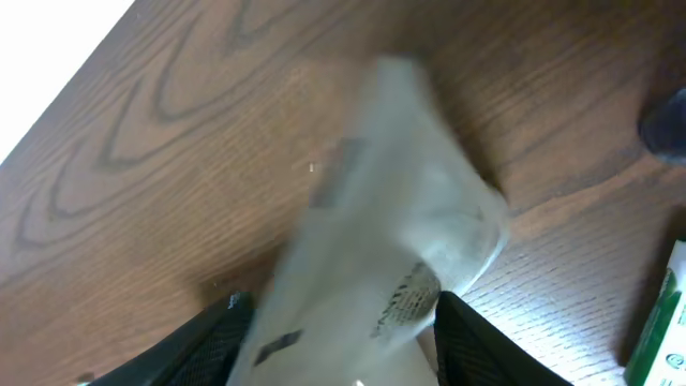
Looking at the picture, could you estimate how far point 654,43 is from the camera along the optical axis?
0.18 metres

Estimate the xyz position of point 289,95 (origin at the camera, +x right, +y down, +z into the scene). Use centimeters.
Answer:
(-3.9, -7.4, 27.1)

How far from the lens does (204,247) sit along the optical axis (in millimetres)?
317

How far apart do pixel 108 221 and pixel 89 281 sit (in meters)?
0.08

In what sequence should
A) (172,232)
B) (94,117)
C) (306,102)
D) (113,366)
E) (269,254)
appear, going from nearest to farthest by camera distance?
(306,102), (269,254), (172,232), (94,117), (113,366)

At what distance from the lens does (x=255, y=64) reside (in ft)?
0.92

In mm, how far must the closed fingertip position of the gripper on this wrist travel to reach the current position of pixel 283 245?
195

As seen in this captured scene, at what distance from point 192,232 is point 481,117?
26.1 centimetres

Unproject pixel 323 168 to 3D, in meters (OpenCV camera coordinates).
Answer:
(-0.013, -0.017, 0.265)

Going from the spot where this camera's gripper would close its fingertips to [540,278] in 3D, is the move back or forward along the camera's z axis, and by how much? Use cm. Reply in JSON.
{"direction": "forward", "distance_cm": 12.0}

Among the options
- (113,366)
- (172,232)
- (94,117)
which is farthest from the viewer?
(113,366)

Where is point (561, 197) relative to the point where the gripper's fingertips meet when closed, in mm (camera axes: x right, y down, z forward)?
(133, -31, 113)

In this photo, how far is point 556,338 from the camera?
0.21 metres

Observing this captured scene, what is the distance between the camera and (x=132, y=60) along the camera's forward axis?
0.33 meters

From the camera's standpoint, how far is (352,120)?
254mm

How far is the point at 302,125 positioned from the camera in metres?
0.27

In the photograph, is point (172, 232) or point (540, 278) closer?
point (540, 278)

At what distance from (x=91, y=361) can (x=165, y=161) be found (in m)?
0.26

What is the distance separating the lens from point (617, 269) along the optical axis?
0.655ft

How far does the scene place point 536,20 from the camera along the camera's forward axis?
0.20m

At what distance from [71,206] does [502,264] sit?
43.7 cm

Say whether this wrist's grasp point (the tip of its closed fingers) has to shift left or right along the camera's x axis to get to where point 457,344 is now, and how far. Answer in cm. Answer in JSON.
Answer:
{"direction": "right", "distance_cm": 2.7}

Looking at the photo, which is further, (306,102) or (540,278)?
(306,102)

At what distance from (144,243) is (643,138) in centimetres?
40.4

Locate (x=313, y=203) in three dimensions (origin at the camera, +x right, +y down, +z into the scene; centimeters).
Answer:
(-2.0, 0.9, 27.1)

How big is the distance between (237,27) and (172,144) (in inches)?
4.78

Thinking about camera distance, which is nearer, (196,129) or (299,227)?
(299,227)
